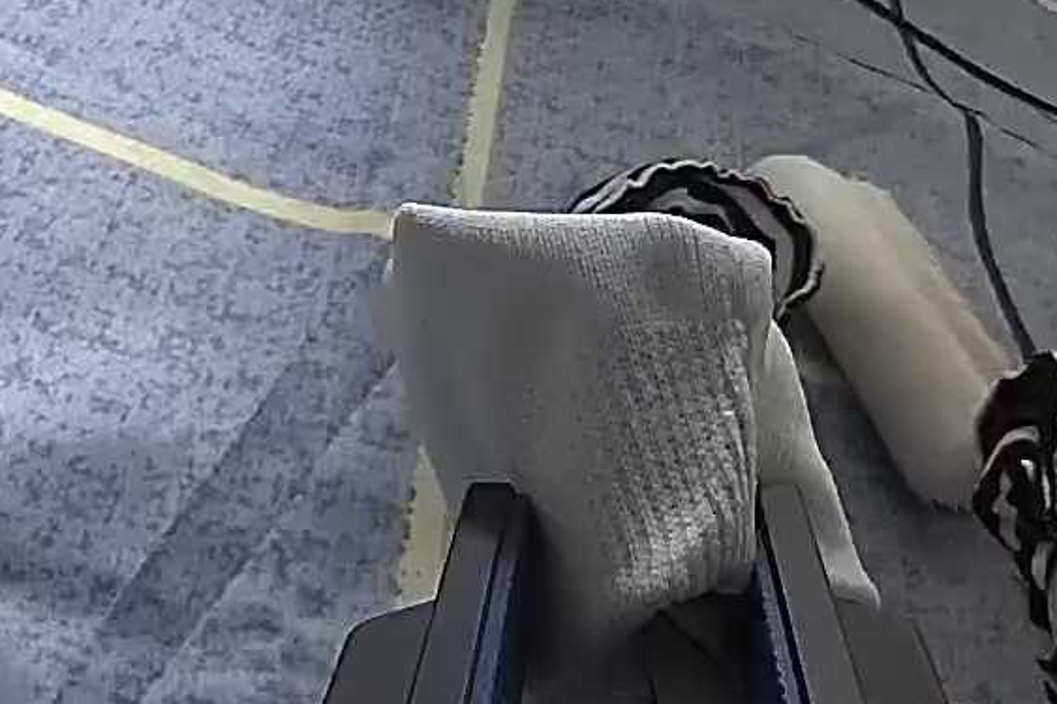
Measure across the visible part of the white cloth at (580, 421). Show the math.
Actual size ≈ 4.0 cm
Opposite edges: (433, 467), (791, 355)
Size in the image = √((791 − 433)² + (467 − 355)²) = 375 px
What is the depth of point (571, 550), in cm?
10.8
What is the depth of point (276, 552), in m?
0.182
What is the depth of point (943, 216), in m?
0.361
